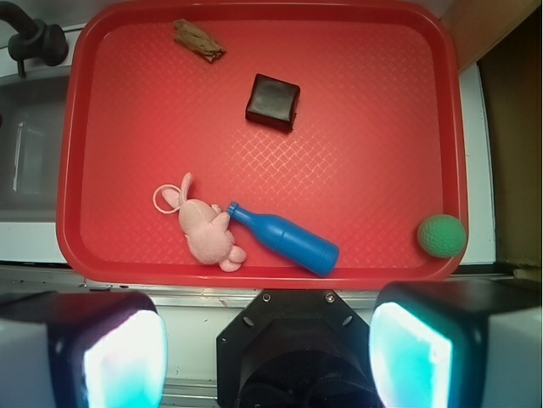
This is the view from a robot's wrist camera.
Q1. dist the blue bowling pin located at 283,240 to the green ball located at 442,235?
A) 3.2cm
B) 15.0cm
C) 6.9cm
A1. B)

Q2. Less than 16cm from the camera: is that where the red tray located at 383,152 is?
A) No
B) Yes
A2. A)

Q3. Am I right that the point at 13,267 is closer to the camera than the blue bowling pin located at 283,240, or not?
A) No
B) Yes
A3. A)

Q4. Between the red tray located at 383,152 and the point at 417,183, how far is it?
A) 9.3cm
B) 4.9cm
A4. B)

